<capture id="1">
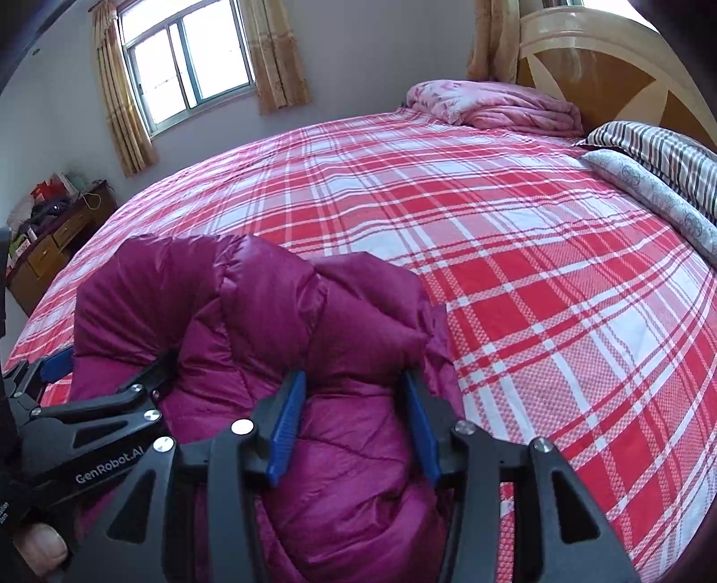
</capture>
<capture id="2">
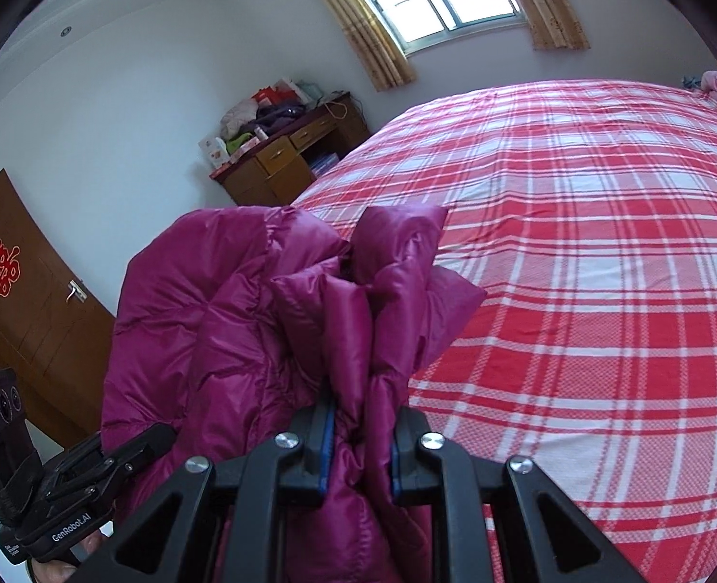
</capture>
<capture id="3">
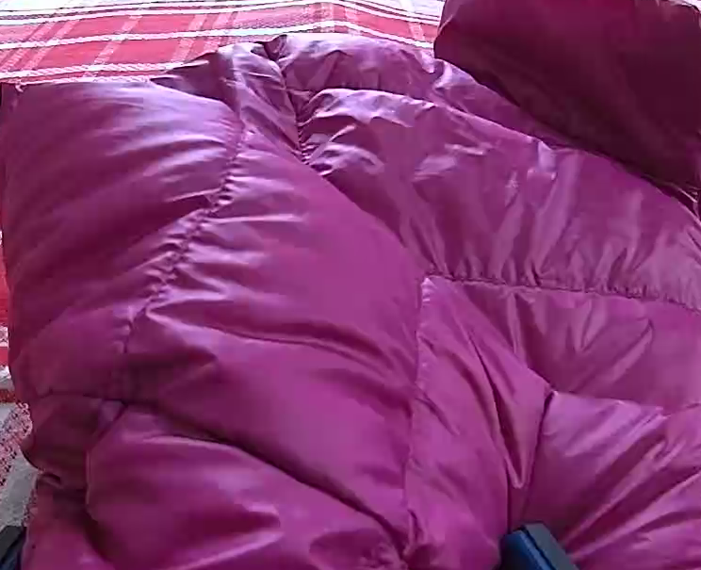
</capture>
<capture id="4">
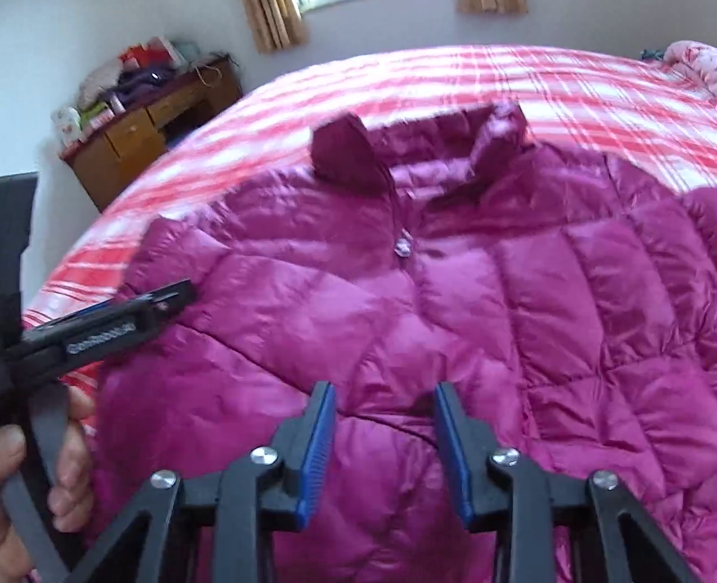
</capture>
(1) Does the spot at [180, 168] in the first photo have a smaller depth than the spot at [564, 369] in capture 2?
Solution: No.
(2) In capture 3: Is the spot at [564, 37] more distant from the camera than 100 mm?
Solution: Yes.
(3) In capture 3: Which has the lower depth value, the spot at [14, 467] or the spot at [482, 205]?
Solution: The spot at [14, 467].
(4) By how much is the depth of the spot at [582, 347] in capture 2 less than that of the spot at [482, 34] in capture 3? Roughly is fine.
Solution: 55 mm.
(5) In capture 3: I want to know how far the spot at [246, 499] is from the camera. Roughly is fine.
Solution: 63 mm.
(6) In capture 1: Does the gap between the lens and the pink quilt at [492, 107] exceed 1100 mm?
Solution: No.
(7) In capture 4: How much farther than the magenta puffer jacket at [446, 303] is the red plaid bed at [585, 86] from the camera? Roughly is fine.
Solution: 267 mm.
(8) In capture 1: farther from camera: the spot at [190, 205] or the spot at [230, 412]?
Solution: The spot at [190, 205].
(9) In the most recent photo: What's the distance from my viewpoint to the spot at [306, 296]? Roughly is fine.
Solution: 166 mm.
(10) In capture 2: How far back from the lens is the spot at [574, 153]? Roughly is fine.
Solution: 302 mm.
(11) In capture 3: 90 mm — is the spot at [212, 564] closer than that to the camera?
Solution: Yes.
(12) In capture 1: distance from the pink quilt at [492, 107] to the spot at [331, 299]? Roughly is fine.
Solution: 790 mm.
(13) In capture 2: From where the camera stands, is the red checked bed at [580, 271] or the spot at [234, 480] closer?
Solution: The spot at [234, 480].
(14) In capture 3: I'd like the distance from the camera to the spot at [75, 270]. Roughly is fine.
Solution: 82 mm.
